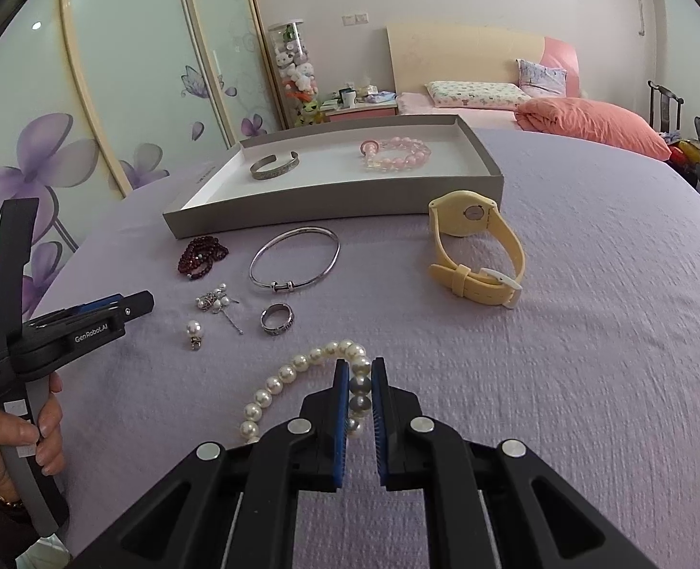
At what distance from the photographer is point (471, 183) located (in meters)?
0.20

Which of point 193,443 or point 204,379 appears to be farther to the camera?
point 204,379

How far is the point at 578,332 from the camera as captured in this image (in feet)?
0.44

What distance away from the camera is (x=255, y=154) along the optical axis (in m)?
0.41

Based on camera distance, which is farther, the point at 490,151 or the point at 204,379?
the point at 490,151

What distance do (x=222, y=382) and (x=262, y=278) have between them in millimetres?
84

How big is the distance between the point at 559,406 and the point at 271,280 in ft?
0.65

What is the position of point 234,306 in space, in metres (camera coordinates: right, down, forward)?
(-0.081, 0.015, 0.197)

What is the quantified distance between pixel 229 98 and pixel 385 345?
1719mm

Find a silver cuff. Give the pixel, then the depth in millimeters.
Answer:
(274, 166), 364 millimeters

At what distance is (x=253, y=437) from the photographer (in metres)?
0.13

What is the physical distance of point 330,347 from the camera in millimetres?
156

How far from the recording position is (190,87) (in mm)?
1016

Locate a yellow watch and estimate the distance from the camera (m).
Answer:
(477, 251), 0.194 m

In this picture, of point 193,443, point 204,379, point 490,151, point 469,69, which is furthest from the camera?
point 469,69

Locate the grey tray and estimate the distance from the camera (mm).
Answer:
(332, 205), 236 mm

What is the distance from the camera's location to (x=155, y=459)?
12.2 cm

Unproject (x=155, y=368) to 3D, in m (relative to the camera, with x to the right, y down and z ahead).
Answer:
(-0.137, 0.057, 0.169)

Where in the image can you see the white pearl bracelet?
[289, 373]

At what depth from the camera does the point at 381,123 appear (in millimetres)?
363

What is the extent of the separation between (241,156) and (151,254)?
0.21 meters

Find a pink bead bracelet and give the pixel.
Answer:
[397,154]
